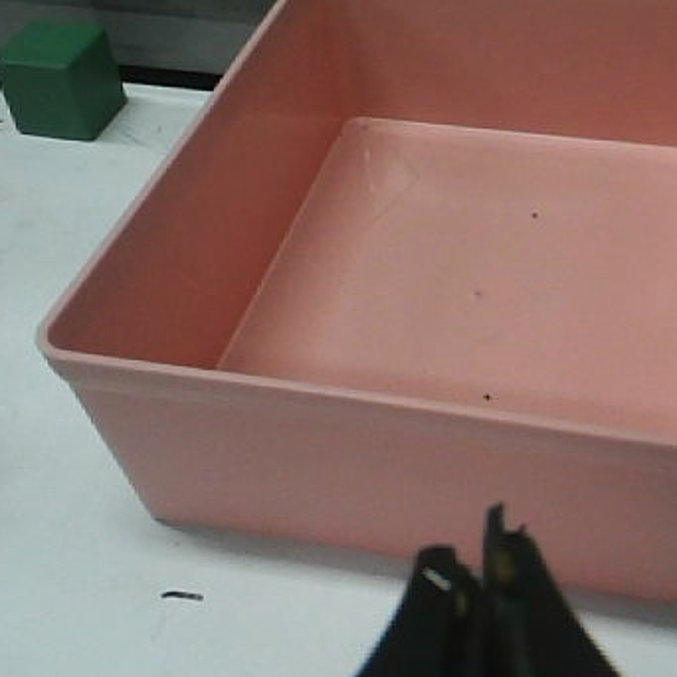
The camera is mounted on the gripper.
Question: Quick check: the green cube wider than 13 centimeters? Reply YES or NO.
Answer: NO.

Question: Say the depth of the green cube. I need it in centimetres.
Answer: 55.2

